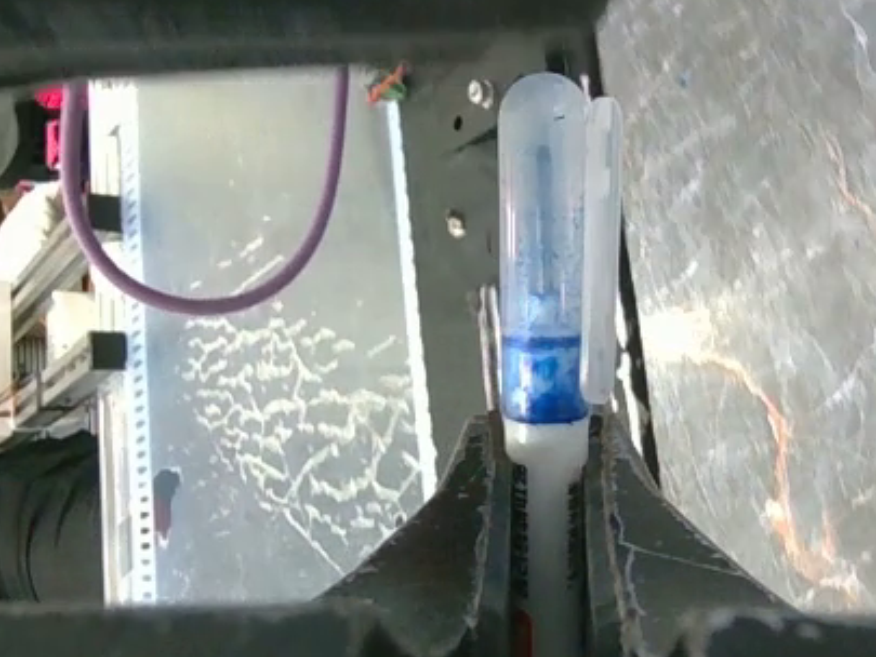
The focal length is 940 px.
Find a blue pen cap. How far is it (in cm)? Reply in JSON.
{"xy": [541, 130], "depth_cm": 11.7}
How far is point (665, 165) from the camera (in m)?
0.31
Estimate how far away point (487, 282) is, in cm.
36.7
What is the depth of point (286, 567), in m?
0.49
